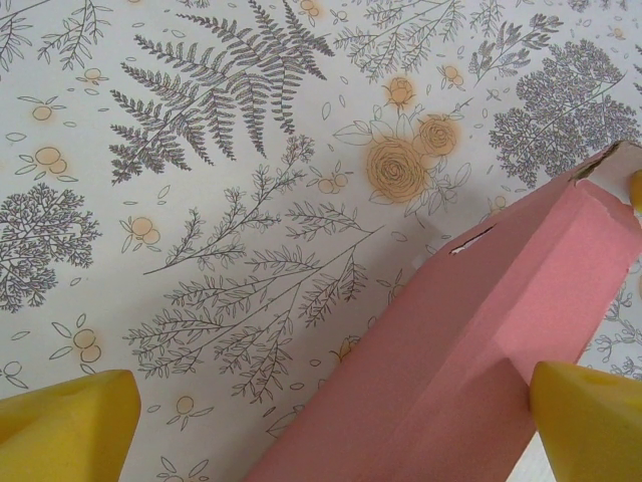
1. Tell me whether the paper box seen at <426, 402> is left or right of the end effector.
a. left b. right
b
